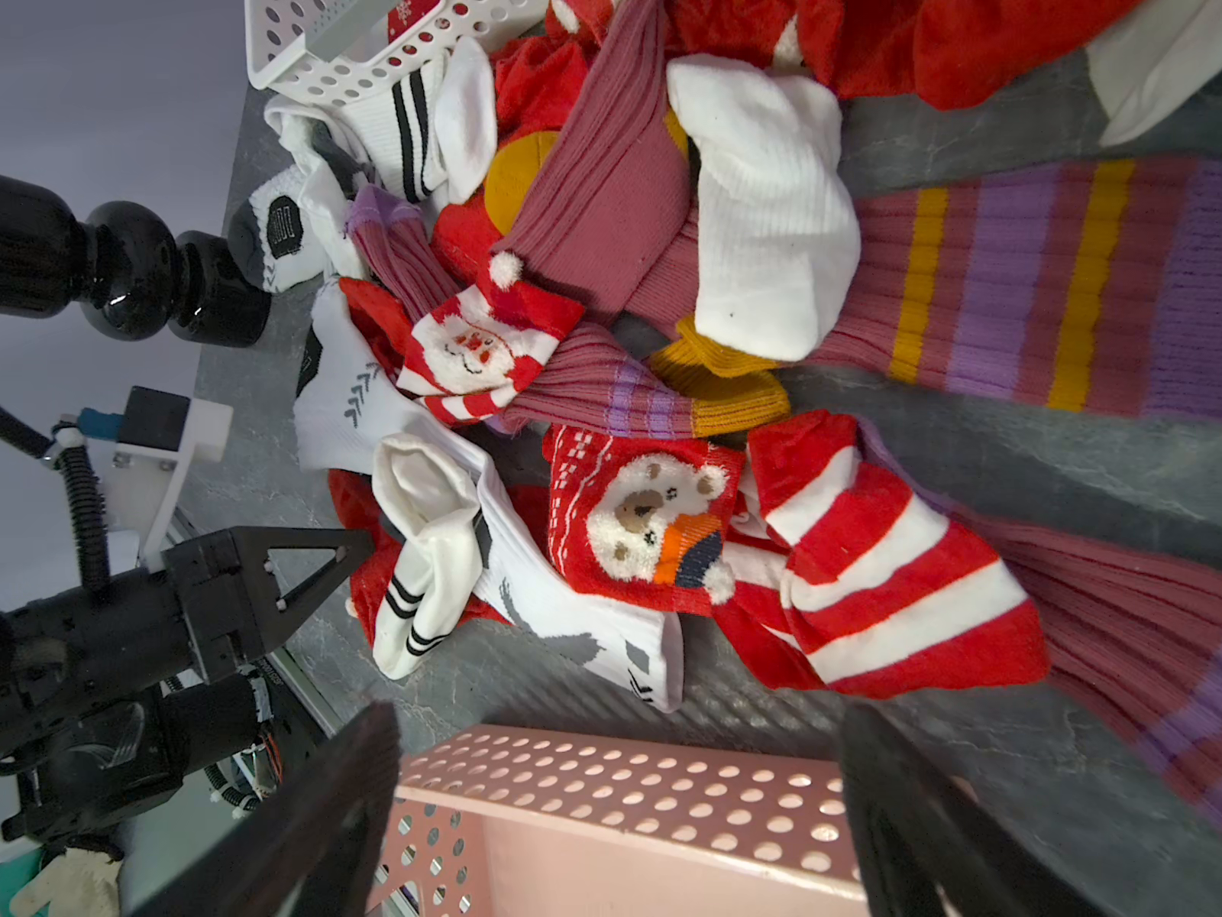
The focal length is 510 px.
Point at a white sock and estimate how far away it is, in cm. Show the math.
Location: (780, 227)
Opposite edges: (752, 66), (787, 361)
Span in the image = √((787 − 752)² + (361 − 66)²) = 297 px
Physical span ≈ 10.9 cm
Distance from the camera = focal length × physical span / span in the image = 510 × 10.9 / 297 = 18.7 cm
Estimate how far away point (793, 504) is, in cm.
17.8
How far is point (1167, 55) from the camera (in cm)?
14.3
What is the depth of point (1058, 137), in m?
0.184
